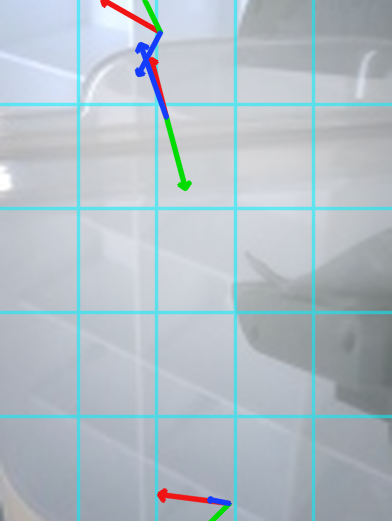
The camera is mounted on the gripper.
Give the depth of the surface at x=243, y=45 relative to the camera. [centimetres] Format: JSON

{"estimate_cm": 9.1}

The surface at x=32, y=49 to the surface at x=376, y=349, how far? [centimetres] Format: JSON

{"estimate_cm": 26.3}

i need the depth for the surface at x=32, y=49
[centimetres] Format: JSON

{"estimate_cm": 30.3}

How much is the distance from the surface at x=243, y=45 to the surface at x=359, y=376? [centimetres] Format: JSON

{"estimate_cm": 4.3}

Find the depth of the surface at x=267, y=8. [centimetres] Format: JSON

{"estimate_cm": 9.0}

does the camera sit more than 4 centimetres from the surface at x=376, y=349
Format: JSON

{"estimate": true}

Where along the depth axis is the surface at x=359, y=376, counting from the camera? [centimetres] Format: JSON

{"estimate_cm": 7.4}

